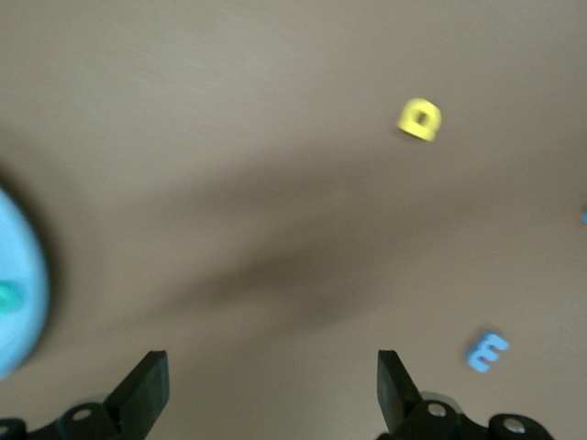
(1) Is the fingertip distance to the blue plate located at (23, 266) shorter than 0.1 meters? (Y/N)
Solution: N
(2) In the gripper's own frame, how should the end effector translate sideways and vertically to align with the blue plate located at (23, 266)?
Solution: left: 0.175 meters, up: 0.027 meters
